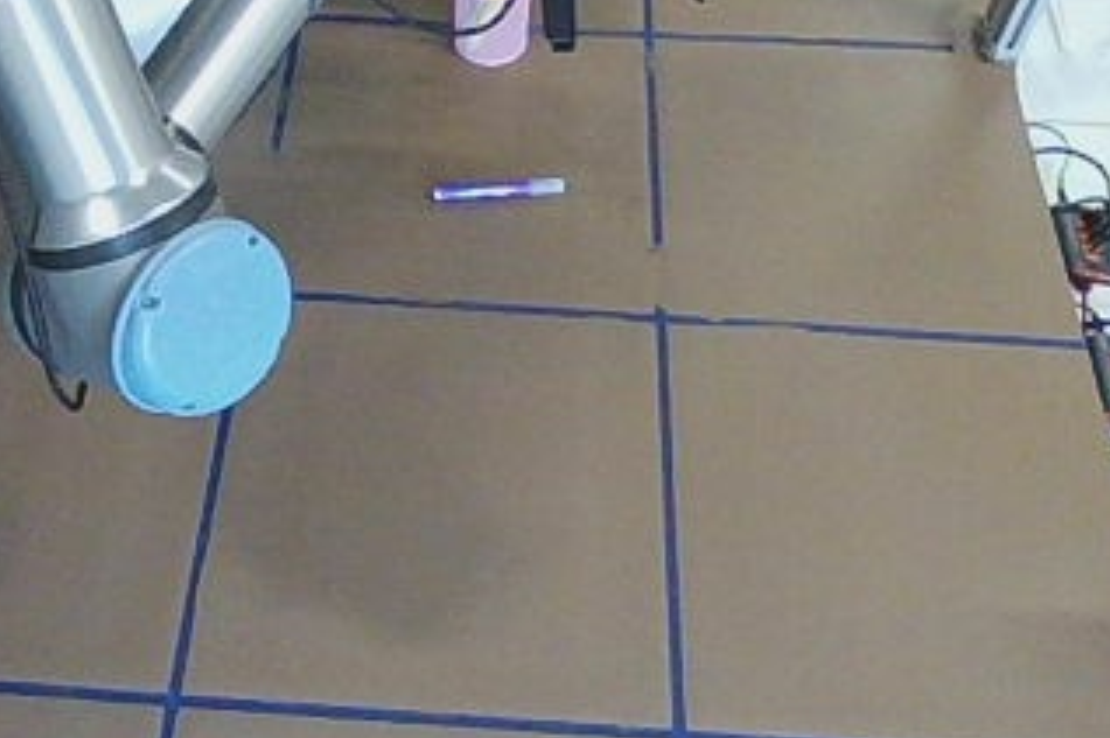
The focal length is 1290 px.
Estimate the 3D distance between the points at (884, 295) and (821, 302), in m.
0.064
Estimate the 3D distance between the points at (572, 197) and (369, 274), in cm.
22.8
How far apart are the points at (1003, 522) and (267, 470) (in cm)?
63.9
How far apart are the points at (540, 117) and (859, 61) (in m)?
0.372
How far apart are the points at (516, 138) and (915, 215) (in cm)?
41.4
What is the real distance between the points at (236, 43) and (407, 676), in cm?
50.7
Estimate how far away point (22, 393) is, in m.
1.191
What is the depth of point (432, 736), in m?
1.005
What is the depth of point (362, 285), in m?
1.261
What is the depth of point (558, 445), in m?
1.154
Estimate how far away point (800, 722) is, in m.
1.013
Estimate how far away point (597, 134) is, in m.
1.374
